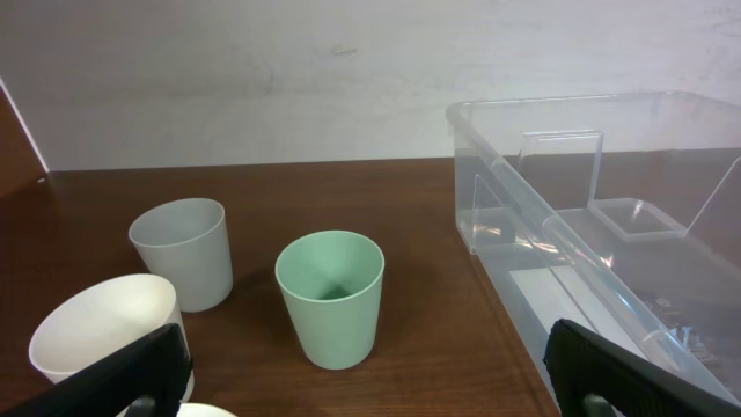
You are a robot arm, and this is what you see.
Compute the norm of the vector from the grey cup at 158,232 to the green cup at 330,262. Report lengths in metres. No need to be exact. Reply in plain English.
The vector from the grey cup at 158,232 to the green cup at 330,262 has a length of 0.17 m.
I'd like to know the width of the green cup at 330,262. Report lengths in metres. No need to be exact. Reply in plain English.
To grasp the green cup at 330,262, the gripper must open about 0.06 m.
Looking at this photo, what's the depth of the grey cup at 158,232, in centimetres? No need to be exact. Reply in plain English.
The z-distance from the camera to the grey cup at 158,232 is 34 cm.
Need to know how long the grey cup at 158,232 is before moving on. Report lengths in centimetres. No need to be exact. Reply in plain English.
In real life, the grey cup at 158,232 is about 10 cm long.
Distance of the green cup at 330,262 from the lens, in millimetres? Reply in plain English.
The range from the camera to the green cup at 330,262 is 305 mm.
